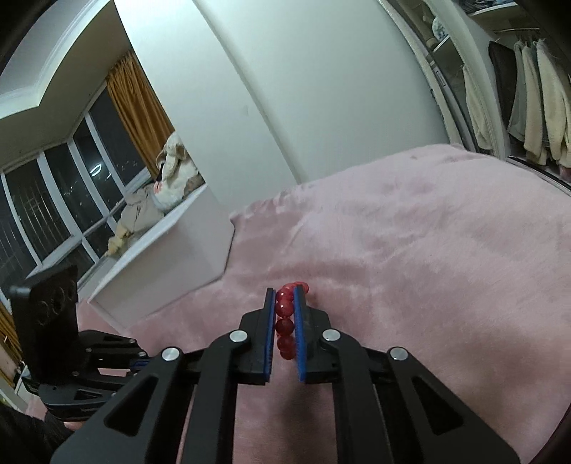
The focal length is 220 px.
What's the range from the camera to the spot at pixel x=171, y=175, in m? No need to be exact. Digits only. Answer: 1.24
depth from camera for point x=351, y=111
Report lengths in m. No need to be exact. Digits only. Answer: 0.86
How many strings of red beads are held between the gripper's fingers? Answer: There is one string of red beads between the fingers.
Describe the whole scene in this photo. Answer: A black gripper with blue-lined fingers is over a large pink cloth surface, with a string of shiny red beads between its fingertips. A white box with crumpled cloth in it sits on the left, near dark windows and a golden-brown curtain. Clothes hang in an open closet at the upper right.
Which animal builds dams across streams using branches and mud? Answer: The beaver
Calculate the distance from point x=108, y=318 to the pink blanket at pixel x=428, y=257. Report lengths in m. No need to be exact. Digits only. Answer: 0.50
